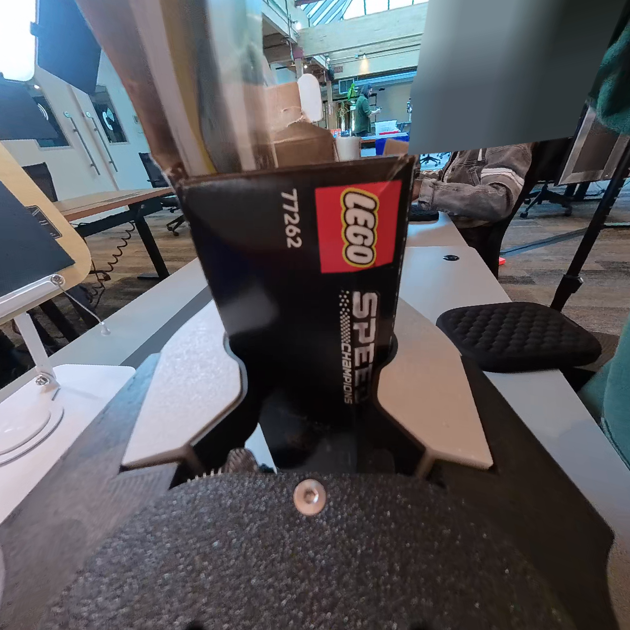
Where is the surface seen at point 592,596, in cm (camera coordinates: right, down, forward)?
(4.4, 4.4, 4.2)

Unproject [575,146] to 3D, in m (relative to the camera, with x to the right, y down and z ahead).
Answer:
(0.564, -0.366, 0.573)

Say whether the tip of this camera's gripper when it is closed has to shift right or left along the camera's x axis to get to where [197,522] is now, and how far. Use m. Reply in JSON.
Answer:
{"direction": "left", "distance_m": 0.019}

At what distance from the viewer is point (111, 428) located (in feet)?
0.210

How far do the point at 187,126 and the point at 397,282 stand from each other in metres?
0.062

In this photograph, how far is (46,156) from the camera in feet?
12.044

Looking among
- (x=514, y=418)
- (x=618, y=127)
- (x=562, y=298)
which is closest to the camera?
(x=514, y=418)

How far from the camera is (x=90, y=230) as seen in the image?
1.581 m

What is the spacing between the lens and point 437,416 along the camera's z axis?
0.226 feet

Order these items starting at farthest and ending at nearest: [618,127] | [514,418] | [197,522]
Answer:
[618,127]
[514,418]
[197,522]

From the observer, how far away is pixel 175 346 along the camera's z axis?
90 millimetres

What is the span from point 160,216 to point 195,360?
569.7 centimetres

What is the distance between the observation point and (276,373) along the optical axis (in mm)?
89

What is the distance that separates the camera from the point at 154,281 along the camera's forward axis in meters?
2.479

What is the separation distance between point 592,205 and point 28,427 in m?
4.630

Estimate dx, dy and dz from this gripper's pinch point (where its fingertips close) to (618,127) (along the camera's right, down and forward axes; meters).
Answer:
(0.272, -0.157, 0.093)

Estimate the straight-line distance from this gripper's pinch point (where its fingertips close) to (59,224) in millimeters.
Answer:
390

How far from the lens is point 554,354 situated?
321 millimetres

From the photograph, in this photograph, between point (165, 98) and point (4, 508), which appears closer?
point (165, 98)

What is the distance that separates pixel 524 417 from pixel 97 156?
20.106ft

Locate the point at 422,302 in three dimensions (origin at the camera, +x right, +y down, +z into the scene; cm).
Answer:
(19.4, -2.3, 47.6)

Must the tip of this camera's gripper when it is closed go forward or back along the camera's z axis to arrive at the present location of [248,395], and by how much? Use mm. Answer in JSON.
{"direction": "back", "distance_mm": 68}

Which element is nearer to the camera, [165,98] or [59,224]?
[165,98]

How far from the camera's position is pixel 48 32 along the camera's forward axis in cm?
38.4

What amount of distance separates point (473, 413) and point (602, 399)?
0.340m

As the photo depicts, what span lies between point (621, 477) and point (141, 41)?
1.285ft

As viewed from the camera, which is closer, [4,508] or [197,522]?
[197,522]
